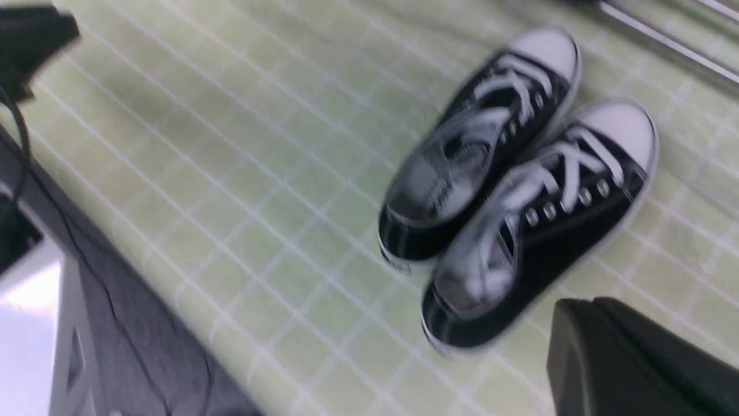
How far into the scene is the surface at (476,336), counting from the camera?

38.9cm

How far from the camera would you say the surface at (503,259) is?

39.0cm

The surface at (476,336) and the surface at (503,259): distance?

6.0cm

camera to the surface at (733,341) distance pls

40.9cm

